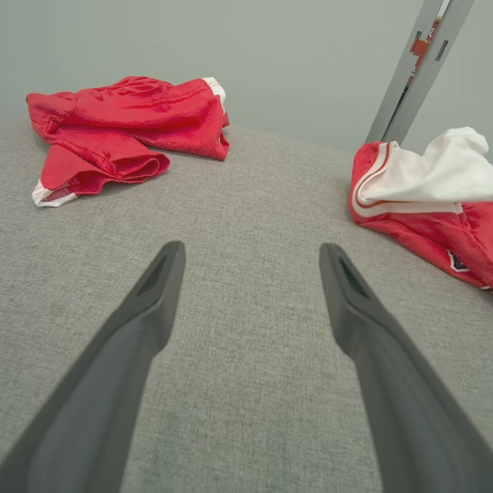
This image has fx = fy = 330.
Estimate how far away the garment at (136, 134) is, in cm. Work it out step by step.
Real span ≈ 16.4 cm
Opposite edges: (49, 149), (227, 119)
Span in pixels = √((227 − 49)² + (149 − 119)²) = 181 px
Distance from the camera = focal length × real span / span in pixels = 330 × 16.4 / 181 = 29.9 cm
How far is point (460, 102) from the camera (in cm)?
64.6
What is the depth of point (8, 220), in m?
0.225
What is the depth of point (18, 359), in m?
0.159
